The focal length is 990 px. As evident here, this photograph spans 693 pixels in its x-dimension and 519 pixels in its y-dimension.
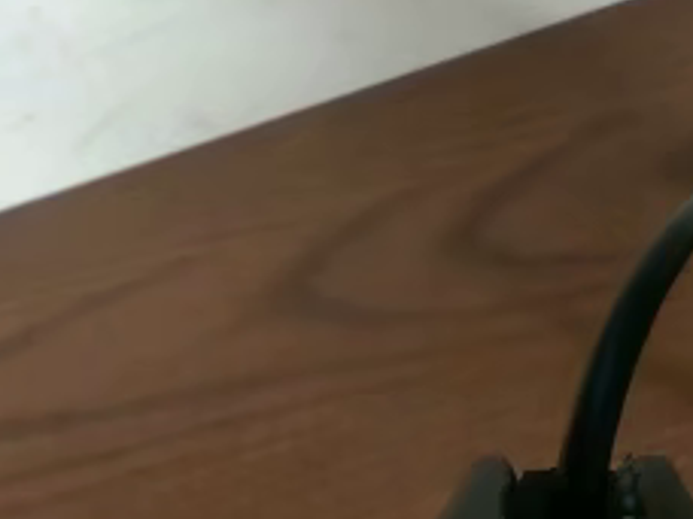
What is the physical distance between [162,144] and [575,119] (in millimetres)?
213

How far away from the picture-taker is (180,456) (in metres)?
0.474

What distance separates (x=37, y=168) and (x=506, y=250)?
0.243 metres

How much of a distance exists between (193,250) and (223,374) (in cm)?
6.9

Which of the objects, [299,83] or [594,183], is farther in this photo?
[299,83]

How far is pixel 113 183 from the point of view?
55.0 cm

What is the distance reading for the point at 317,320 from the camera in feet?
1.562

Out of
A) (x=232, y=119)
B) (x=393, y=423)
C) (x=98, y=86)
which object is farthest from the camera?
(x=232, y=119)

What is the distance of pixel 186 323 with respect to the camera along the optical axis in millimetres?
501

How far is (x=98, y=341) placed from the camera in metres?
0.514

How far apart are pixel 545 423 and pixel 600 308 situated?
0.182ft

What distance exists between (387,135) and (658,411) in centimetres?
19.5

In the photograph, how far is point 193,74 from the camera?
1.618 ft

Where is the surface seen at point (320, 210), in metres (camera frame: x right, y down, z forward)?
(-0.011, -0.024, 0.500)

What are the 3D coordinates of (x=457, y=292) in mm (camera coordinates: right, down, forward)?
(51, 15, 456)

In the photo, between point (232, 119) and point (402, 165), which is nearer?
point (402, 165)

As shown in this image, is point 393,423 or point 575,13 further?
point 575,13

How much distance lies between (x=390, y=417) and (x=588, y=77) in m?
0.189

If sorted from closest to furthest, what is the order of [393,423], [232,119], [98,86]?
1. [393,423]
2. [98,86]
3. [232,119]

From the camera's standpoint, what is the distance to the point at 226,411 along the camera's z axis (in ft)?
1.557

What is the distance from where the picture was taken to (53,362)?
0.518 metres

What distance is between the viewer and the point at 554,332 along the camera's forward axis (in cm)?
43.2

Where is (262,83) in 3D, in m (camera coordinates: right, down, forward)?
(-0.039, -0.088, 0.505)
